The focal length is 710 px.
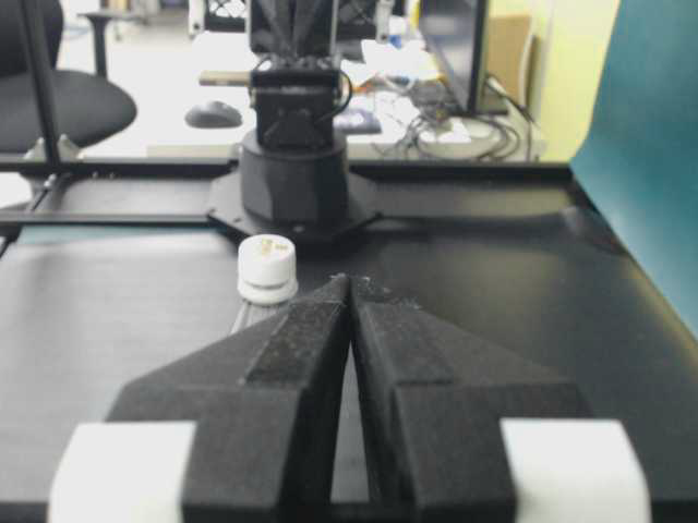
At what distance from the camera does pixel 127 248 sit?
78.3 cm

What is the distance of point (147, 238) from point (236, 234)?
0.332 ft

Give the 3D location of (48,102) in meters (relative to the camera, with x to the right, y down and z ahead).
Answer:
(-0.390, -0.222, 0.933)

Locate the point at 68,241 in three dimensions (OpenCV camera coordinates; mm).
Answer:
(-311, -34, 799)

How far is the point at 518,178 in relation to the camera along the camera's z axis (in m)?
0.946

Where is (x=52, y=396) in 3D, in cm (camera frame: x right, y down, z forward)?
(-23.5, 10.1, 57.1)

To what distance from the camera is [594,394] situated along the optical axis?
56.3 centimetres

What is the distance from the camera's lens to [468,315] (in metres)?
0.663

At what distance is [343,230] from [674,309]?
0.344 meters

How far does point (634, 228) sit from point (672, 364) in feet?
0.803

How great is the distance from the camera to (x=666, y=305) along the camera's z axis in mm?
673

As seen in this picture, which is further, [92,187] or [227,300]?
[92,187]

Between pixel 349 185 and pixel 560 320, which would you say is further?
pixel 349 185

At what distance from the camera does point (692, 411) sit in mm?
547

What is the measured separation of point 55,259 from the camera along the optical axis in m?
0.764

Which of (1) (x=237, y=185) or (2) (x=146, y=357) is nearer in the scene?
(2) (x=146, y=357)

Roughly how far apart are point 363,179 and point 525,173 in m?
0.219

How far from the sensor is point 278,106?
71.7cm

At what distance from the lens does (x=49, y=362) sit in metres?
0.608

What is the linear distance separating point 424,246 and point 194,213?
0.285 meters

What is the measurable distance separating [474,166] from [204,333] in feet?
1.545
